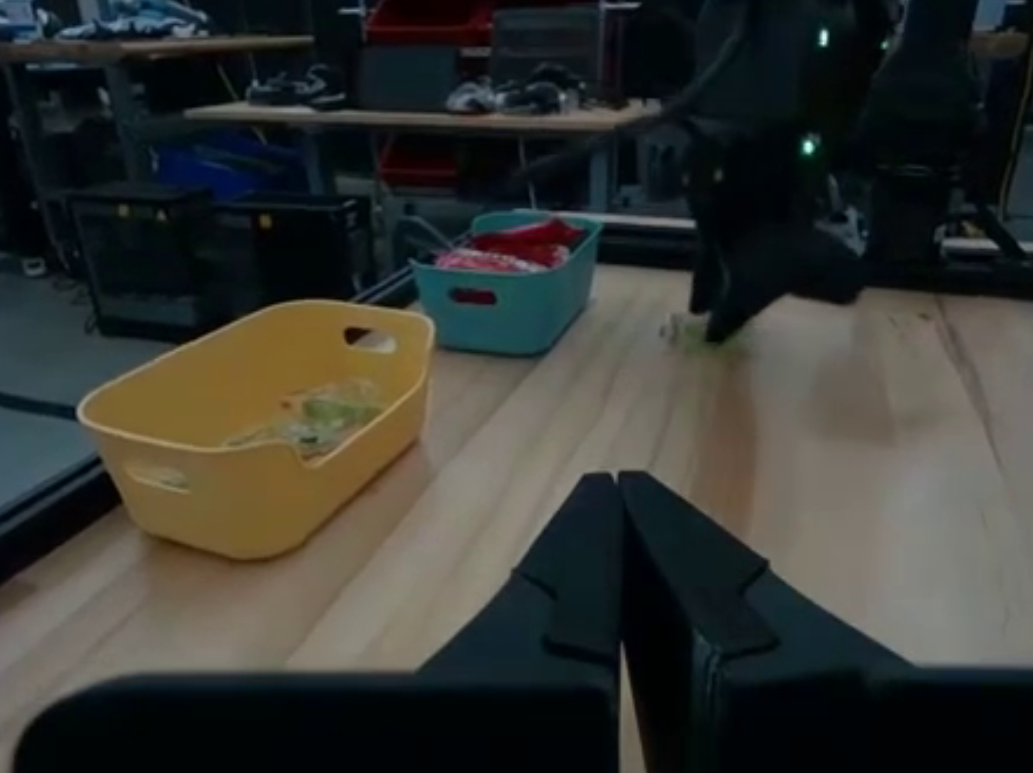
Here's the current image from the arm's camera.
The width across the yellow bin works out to 15.4 cm.
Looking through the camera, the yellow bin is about 28.9 cm away.
